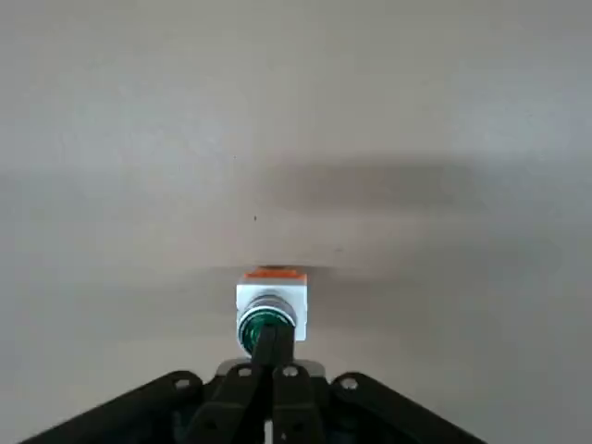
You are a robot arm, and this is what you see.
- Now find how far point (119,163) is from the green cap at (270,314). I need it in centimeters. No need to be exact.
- about 13 cm
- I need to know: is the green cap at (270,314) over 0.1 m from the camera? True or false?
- true
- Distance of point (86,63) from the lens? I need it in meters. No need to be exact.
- about 0.20 m
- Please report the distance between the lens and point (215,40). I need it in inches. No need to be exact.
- about 8 in
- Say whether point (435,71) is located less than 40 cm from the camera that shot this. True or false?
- true
